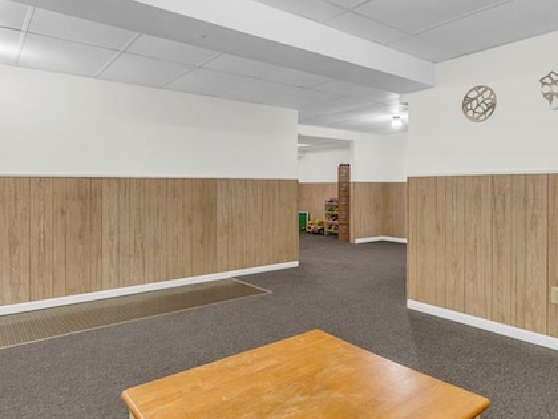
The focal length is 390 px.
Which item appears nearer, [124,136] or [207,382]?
[207,382]

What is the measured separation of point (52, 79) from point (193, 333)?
3168 millimetres

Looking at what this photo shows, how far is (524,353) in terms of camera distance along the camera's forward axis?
2.86 meters

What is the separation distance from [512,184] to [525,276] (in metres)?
0.78

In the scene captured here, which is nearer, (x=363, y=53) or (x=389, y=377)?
(x=389, y=377)

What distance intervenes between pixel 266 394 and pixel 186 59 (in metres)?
3.28

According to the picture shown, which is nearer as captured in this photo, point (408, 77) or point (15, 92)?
point (408, 77)

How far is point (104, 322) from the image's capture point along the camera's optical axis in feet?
13.3

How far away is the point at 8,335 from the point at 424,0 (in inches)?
169

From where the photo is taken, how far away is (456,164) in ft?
11.8

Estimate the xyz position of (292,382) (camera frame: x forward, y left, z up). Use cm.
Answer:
(170, -7, -72)

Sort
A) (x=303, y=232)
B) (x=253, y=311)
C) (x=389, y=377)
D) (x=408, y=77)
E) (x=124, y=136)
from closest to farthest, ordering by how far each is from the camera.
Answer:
(x=389, y=377) → (x=408, y=77) → (x=253, y=311) → (x=124, y=136) → (x=303, y=232)

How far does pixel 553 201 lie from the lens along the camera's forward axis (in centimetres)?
287

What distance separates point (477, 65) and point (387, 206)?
5989mm

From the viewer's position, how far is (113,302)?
4.76 metres

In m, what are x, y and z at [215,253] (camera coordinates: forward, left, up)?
(5.64, 0.82, -0.58)

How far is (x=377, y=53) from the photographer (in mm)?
3297

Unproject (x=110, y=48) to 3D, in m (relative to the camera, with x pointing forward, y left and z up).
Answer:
(3.73, 1.49, 1.46)

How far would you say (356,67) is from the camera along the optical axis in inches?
128

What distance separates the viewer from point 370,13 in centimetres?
272

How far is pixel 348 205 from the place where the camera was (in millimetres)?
8894

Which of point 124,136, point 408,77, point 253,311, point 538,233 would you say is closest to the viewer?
point 538,233

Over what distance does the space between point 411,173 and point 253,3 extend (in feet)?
7.64
